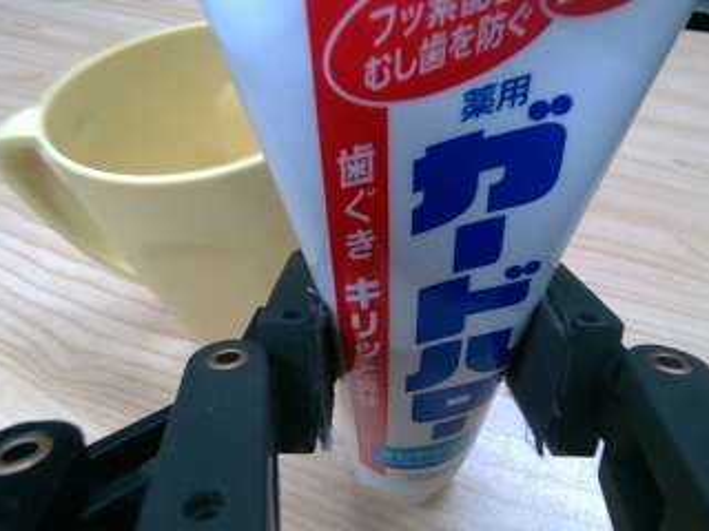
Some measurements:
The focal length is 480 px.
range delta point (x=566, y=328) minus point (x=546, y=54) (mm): 28
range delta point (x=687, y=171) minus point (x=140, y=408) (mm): 63
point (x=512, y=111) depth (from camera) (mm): 50
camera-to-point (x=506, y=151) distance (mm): 54
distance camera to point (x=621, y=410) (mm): 69
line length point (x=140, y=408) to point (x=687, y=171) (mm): 286
